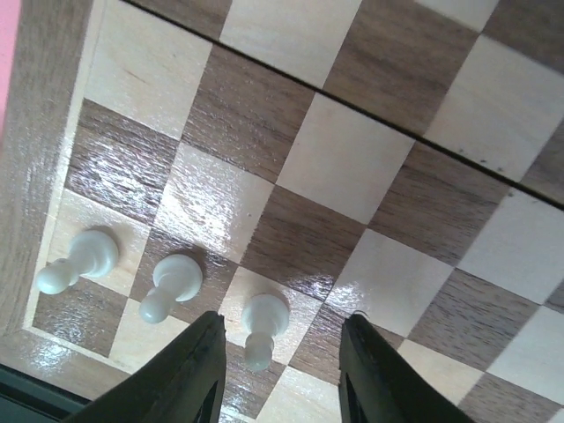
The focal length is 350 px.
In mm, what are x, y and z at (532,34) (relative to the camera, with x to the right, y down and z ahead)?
(63, -44, 86)

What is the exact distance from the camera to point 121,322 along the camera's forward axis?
12.5 centimetres

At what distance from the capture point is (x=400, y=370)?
0.064 meters

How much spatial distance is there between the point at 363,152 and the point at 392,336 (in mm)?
63

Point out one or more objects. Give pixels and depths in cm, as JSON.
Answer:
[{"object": "board", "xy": [335, 159], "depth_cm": 9.9}]

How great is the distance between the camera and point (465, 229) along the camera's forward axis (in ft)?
0.336

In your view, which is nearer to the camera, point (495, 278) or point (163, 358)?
point (163, 358)

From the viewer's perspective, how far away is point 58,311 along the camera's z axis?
12.6 cm

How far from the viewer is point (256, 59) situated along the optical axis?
9.3 cm

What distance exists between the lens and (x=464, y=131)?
0.309ft

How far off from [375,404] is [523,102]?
84mm

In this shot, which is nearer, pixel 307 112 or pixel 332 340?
pixel 307 112

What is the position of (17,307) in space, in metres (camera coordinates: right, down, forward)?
(-0.099, 0.036, 0.127)

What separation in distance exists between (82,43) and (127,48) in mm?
13

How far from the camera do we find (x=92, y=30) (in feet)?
0.310

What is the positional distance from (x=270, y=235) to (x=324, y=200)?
0.80 inches

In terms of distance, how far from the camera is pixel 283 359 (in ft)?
0.405

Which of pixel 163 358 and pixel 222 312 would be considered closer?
pixel 163 358
